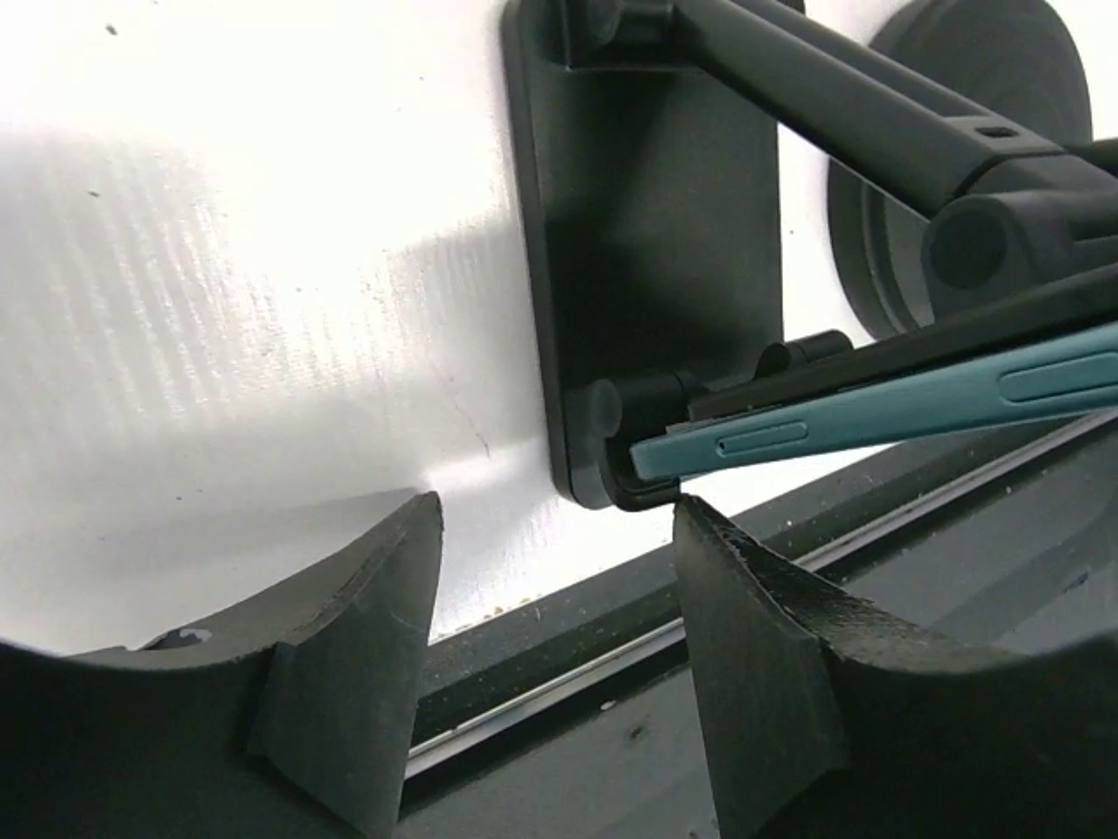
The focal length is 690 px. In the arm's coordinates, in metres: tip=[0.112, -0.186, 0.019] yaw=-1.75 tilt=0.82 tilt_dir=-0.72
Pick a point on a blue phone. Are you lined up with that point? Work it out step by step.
Blue phone: at (1061, 376)
Going straight down, the gripper lands at: (523, 490)
Error right in the image ≈ 0.011 m
Error up in the image ≈ 0.039 m
Image right, in the arm's axes = (cos(yaw), sin(yaw)) = (cos(-1.75), sin(-1.75)) = (-0.178, -0.984)
Image up, in the arm's axes = (-sin(yaw), cos(yaw)) = (0.984, -0.178)
Move = error right * image right + error up * image up = 0.011 * (-0.178, -0.984) + 0.039 * (0.984, -0.178) = (0.036, -0.018) m
Goal = tip + move = (0.112, -0.186) + (0.036, -0.018) = (0.148, -0.204) m
Distance to move = sqrt(0.036^2 + (-0.018)^2) = 0.040 m
Lined up (within 0.02 m)? 0.040 >= 0.02, so no
